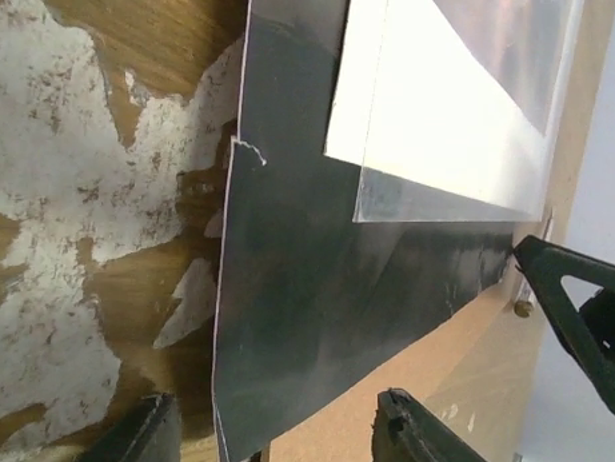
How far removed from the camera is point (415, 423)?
80 millimetres

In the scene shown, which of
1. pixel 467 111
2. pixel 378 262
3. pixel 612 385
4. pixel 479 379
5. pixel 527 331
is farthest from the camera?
pixel 527 331

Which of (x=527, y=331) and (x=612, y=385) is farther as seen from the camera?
(x=527, y=331)

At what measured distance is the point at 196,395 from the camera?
10.3 centimetres

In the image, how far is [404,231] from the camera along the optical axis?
0.17m

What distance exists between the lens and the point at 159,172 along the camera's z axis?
0.08 meters

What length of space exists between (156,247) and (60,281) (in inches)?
0.71

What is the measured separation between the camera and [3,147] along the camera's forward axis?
0.06 m

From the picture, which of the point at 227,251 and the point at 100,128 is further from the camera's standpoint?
the point at 227,251

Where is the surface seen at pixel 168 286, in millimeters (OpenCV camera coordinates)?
(-24, 10, 90)

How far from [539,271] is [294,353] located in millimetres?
186

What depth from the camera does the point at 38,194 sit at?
2.64 inches

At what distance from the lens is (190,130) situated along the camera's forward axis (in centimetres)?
8.8

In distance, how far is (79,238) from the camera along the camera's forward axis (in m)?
0.07

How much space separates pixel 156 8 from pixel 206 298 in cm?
5.2

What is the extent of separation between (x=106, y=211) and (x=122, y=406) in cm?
3.4

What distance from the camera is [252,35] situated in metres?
0.10

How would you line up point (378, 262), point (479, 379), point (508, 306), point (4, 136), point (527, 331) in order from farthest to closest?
point (527, 331) > point (508, 306) > point (479, 379) > point (378, 262) > point (4, 136)

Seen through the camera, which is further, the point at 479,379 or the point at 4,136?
the point at 479,379

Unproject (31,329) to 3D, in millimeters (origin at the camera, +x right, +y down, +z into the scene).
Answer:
(-38, 14, 70)

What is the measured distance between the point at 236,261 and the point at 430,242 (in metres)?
0.11

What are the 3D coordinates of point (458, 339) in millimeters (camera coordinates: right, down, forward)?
(77, 56, 274)

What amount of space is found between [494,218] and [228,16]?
0.22 metres
